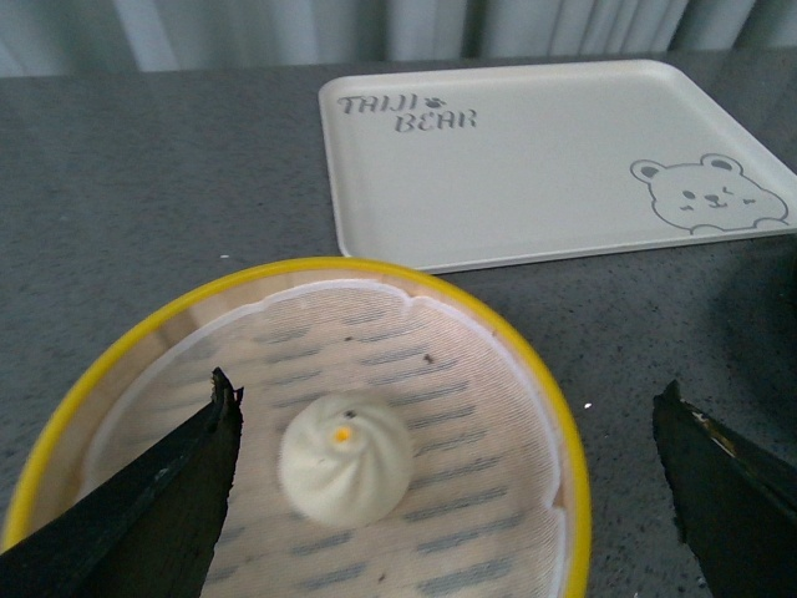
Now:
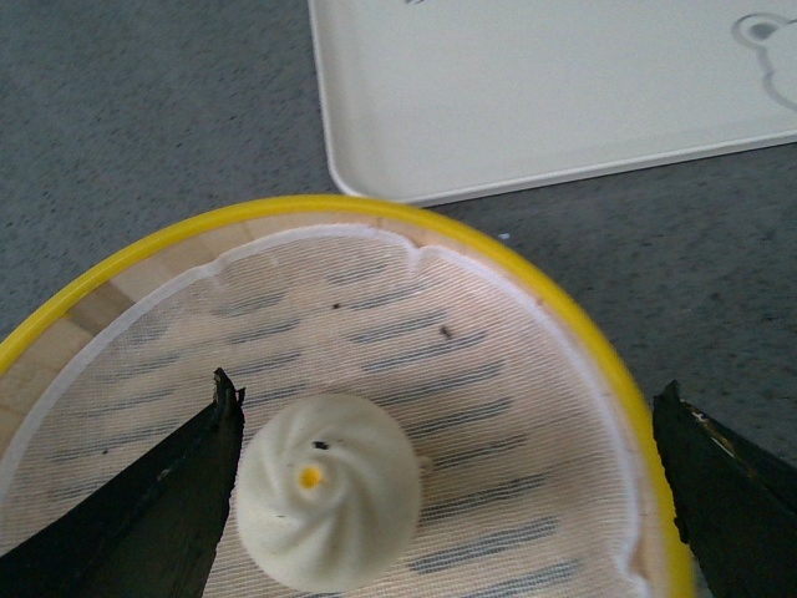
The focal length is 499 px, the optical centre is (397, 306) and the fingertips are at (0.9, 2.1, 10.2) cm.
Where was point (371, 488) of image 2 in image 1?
[381, 447]
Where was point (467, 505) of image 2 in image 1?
[443, 475]
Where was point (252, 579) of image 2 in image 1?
[287, 523]
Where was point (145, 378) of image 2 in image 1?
[198, 385]
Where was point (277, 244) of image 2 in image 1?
[307, 292]
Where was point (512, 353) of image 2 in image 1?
[476, 372]
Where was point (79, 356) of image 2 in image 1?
[155, 364]
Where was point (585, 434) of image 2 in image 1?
[526, 426]
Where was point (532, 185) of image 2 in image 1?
[489, 265]
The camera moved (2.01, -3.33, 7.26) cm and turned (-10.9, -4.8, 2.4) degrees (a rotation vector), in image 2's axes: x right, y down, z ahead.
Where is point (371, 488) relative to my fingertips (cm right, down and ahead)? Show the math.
Match in image 1: (381, 447)
Lens distortion: small
With the camera's turn undone = (381, 447) rotated by (10.9, 4.8, -2.4) degrees = (427, 348)
Disparity in y = 348 - 488 = -140 px
Pixels from centre = 348 - 306 = 42 px
Depth = (focal length * move down - pixels from centre * move ahead) / disparity = (499 * (-3.33) - 42 * 7.26) / (-140) = (-1661.67 - 304.92) / (-140) = -1966.59 / (-140) = 14.0 cm
Right of the camera = (x - centre x) * depth / focal length = (371 - 397) * 14.0 / 499 = -0.7 cm
Down from the camera = (y - centre y) * depth / focal length = (488 - 306) * 14.0 / 499 = 5.1 cm
From the fingertips = (right, down, depth) - fingertips = (-0.7, 5.1, 14.0) - (0.9, 2.1, 10.2) = (-1.6, 3.0, 3.8) cm
Between the fingers? no
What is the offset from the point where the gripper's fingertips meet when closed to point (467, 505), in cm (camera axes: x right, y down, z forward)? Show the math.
Match in image 1: (443, 475)
Lens distortion: small
With the camera's turn undone = (443, 475) rotated by (10.9, 4.8, -2.4) degrees = (488, 373)
Disparity in y = 373 - 505 = -132 px
Pixels from centre = 373 - 306 = 67 px
Depth = (focal length * move down - pixels from centre * move ahead) / disparity = (499 * (-3.33) - 67 * 7.26) / (-132) = (-1661.67 - 486.42) / (-132) = -2148.09 / (-132) = 16.3 cm
Right of the camera = (x - centre x) * depth / focal length = (467 - 397) * 16.3 / 499 = 2.3 cm
Down from the camera = (y - centre y) * depth / focal length = (505 - 306) * 16.3 / 499 = 6.5 cm
From the fingertips = (right, down, depth) - fingertips = (2.3, 6.5, 16.3) - (0.9, 2.1, 10.2) = (1.4, 4.4, 6.1) cm
Between the fingers? no
